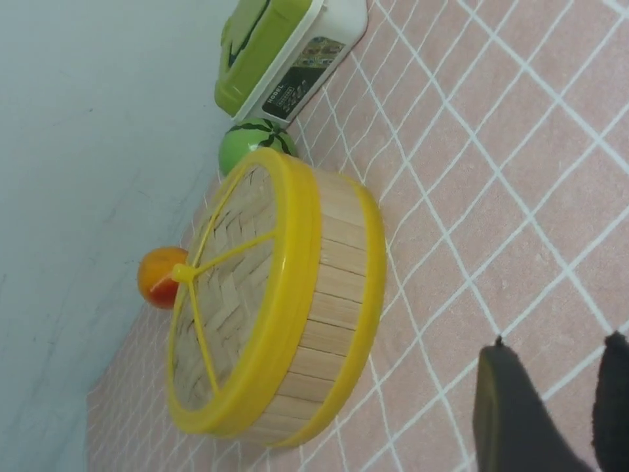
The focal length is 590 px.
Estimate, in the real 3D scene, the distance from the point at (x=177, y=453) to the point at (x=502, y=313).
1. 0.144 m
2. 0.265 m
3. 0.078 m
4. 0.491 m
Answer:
4
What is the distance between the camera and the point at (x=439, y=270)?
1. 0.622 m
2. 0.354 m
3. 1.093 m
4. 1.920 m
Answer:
2
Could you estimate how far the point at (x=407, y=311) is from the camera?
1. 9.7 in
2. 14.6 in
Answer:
2
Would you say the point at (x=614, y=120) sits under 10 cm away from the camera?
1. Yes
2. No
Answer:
2
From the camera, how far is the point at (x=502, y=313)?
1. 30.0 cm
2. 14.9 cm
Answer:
1
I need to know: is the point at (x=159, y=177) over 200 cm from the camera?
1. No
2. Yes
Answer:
1
